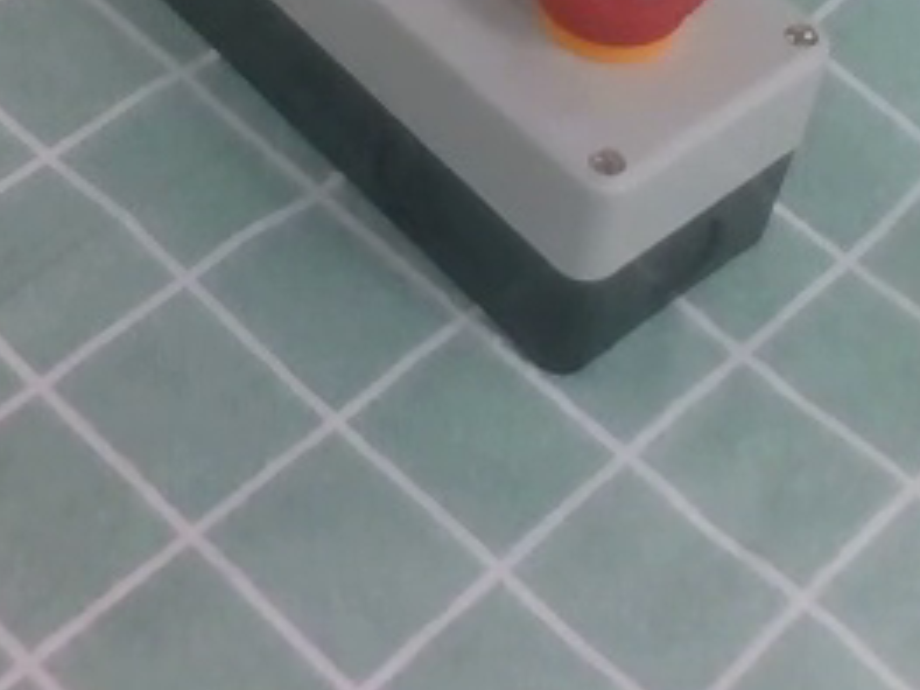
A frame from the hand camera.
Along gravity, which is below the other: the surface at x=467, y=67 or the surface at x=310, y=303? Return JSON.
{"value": "surface at x=310, y=303"}

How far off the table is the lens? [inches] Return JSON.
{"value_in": 15.0}

